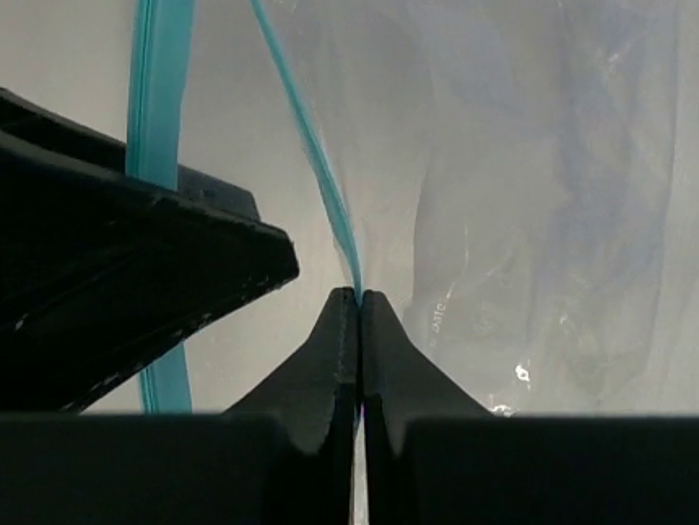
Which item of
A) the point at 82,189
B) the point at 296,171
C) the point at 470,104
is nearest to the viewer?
the point at 82,189

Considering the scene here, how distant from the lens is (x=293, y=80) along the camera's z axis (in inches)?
10.65

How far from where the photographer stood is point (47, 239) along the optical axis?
129 millimetres

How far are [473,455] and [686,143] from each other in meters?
0.237

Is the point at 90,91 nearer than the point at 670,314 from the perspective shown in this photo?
No

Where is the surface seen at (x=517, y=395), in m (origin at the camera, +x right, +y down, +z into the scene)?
(0.074, 0.058, 0.282)

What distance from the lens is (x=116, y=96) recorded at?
0.300 m

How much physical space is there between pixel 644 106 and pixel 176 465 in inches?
9.47

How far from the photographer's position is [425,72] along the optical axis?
252 mm

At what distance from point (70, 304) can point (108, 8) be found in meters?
0.205

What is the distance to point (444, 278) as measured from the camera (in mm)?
276

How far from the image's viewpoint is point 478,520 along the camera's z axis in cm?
3.1

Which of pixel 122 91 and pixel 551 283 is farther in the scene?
pixel 122 91

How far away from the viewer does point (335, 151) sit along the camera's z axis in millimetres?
274

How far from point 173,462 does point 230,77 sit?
0.874 feet

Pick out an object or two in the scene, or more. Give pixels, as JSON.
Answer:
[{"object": "teal zipper", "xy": [158, 21]}]

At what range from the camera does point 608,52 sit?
0.229 m

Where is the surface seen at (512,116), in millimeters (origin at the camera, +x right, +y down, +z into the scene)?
(65, -58, 247)
